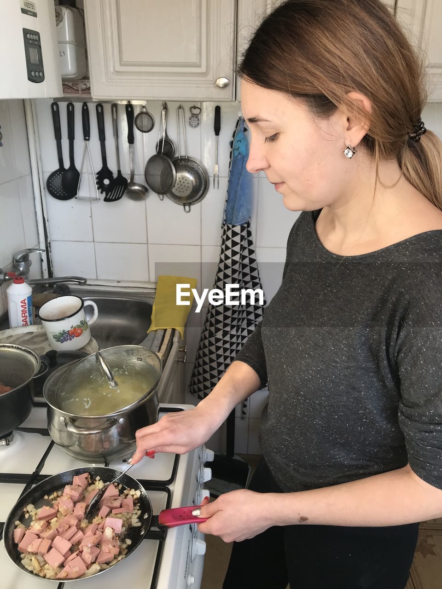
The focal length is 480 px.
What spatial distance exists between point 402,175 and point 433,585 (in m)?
1.52

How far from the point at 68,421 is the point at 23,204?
1.03m

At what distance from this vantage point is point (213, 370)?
69.7 inches

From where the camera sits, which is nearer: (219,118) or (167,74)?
(167,74)

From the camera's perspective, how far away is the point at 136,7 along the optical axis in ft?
4.01

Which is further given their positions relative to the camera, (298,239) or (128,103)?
(128,103)

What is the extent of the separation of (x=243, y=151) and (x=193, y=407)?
88 cm

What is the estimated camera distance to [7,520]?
76cm

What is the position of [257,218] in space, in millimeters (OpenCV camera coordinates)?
(128, -271, 1721)

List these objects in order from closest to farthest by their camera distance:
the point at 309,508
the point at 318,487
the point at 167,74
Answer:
the point at 309,508
the point at 318,487
the point at 167,74

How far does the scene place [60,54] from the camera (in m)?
1.32

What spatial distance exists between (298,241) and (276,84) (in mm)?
323

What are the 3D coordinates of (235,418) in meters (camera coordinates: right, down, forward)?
(0.06, 0.51, 1.98)

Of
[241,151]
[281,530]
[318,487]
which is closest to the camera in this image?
[318,487]

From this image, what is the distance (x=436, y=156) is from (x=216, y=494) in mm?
1543

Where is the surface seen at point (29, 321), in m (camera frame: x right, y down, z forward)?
(-0.57, 0.08, 1.44)

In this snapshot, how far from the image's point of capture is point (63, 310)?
138cm

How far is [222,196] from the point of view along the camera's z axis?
1.70 meters

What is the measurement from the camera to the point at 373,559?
32.7 inches

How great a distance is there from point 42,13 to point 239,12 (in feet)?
1.54

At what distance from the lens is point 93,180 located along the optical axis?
171 cm

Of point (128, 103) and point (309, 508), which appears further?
point (128, 103)

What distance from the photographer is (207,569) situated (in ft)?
5.50
